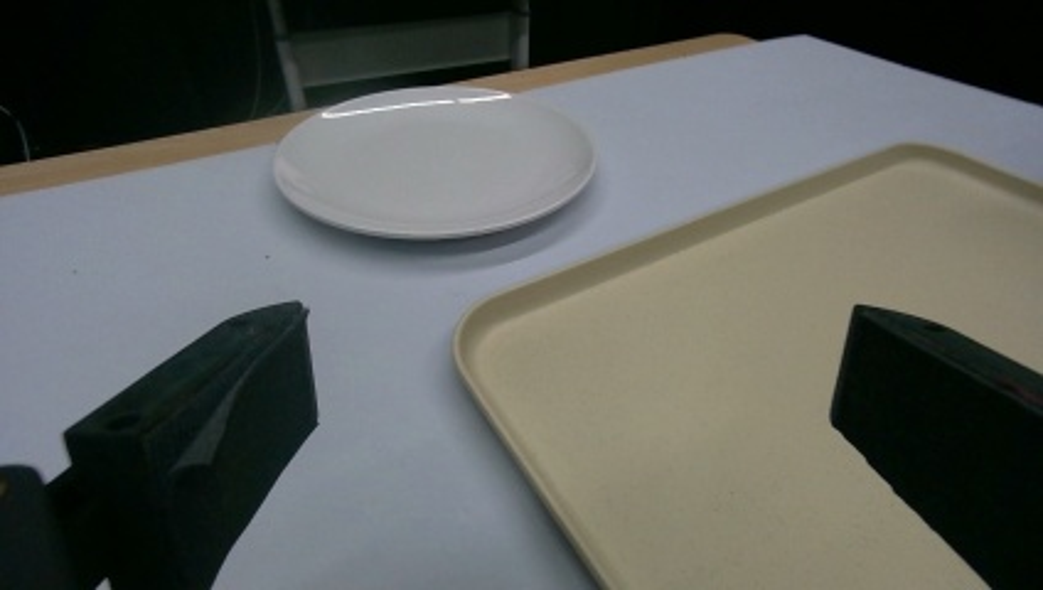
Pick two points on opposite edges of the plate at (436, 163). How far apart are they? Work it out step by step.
Physical size ≈ 20.0 cm
Opposite edges: (274, 162), (594, 162)
Apparent size = 594 − 274 = 320 px
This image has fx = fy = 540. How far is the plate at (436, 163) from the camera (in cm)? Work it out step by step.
Distance = focal length × physical size ÷ apparent size = 540 × 20.0 ÷ 320 = 33.8 cm
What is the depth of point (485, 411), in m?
0.198
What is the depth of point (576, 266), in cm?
25.7
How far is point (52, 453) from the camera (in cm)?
18.8
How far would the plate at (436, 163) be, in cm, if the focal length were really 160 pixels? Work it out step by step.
Distance = focal length × physical size ÷ apparent size = 160 × 20.0 ÷ 320 = 10.0 cm
